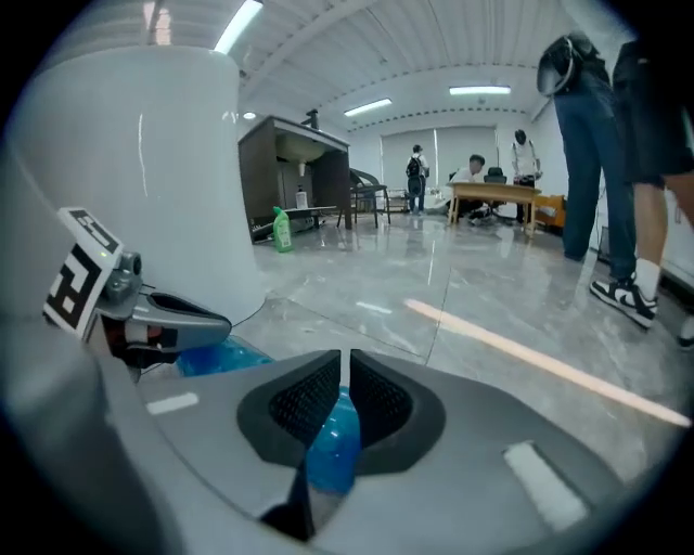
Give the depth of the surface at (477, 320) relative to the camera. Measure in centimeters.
approximately 25.9 centimeters
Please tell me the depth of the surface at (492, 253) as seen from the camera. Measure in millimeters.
approximately 635 millimeters
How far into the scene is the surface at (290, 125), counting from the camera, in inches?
approximately 29.9 inches
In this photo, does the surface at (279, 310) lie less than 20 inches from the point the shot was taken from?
yep
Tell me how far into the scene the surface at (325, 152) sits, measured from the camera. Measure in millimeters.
approximately 1269 millimeters
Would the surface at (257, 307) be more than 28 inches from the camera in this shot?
nope
